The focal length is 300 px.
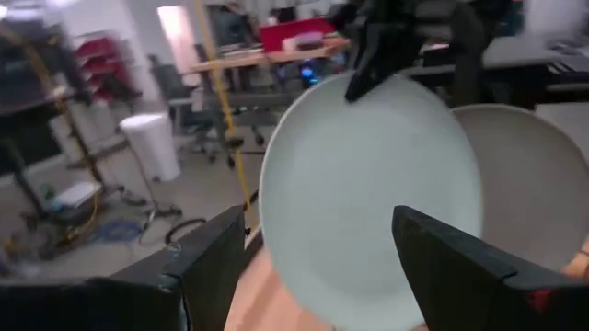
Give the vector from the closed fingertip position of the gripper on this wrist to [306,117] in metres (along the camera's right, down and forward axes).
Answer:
(-0.001, -0.069, 0.182)

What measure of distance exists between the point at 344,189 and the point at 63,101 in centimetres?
261.2

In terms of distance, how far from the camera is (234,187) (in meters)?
2.582

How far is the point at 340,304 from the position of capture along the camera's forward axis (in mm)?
292

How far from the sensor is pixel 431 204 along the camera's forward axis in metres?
0.297

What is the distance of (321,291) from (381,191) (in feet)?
0.379

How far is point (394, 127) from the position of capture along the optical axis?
306 mm

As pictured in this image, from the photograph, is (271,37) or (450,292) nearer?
(450,292)

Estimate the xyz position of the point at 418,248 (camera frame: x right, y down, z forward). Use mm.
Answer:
(37, 24, 90)

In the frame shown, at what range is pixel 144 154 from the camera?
2752 millimetres

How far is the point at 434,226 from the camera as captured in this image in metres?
0.085

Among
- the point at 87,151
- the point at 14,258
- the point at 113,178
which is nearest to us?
the point at 14,258

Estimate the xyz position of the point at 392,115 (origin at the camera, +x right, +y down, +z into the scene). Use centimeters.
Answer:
(9.8, -5.4, 30.6)

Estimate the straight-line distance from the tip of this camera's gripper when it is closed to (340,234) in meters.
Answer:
0.195

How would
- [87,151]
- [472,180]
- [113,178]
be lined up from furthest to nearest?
1. [113,178]
2. [87,151]
3. [472,180]

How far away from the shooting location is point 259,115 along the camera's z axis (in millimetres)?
2864

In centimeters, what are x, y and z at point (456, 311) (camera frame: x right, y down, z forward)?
(3.9, 3.5, 7.3)

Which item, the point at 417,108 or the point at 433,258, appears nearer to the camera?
the point at 433,258

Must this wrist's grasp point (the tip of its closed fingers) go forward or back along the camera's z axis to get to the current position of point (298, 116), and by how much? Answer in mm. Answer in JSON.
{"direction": "forward", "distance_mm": 177}

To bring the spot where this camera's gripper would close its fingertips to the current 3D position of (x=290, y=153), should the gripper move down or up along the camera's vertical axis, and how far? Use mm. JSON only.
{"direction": "up", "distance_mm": 34}

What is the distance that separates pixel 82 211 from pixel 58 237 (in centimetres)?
26.1

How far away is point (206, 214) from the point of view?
2.240m

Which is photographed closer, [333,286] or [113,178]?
[333,286]

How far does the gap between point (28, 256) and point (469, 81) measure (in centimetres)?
275.4

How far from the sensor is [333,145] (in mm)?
303

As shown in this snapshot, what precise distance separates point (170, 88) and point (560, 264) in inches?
129.45

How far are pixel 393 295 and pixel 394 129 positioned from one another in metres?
0.167
